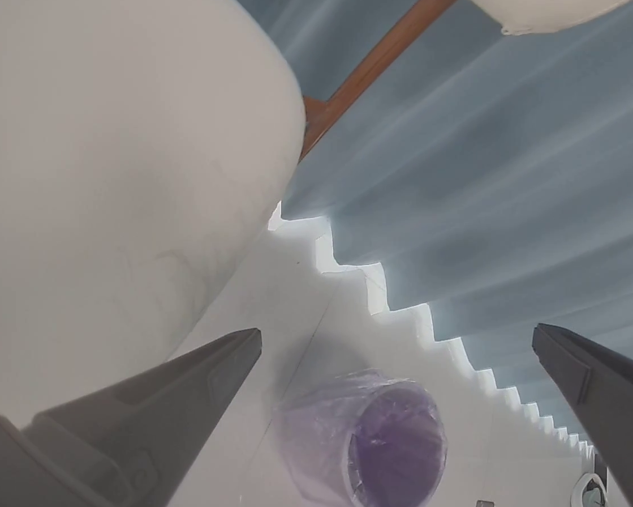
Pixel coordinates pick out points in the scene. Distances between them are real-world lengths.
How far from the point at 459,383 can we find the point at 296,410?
0.604 m

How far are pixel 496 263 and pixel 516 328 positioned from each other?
9.96 inches

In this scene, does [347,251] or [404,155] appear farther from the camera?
[347,251]

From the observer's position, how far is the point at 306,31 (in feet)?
1.157

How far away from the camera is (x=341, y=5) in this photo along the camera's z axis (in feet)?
0.994

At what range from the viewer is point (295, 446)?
553 mm

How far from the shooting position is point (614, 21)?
0.185 meters

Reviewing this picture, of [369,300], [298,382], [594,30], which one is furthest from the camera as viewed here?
[369,300]

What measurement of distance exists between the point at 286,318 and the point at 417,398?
34.4cm

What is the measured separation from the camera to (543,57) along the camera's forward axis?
279mm

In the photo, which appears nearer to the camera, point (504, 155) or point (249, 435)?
point (504, 155)

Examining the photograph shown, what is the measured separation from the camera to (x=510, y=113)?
14.26 inches

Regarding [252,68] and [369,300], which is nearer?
[252,68]

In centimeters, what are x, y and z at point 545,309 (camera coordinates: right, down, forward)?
(58.0, 17.8, 62.4)

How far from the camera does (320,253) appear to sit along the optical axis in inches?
32.74

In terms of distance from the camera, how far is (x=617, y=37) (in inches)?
7.53

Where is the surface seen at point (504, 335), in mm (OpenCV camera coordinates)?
(526, 264, 738)

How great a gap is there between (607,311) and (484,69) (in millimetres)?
706

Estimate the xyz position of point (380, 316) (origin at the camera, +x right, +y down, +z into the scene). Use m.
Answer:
(0.182, 0.190, 0.853)

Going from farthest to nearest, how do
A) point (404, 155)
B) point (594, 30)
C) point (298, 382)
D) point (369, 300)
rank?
1. point (369, 300)
2. point (298, 382)
3. point (404, 155)
4. point (594, 30)

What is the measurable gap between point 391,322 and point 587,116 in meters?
0.734

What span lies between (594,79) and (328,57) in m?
0.412

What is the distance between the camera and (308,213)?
71.5cm
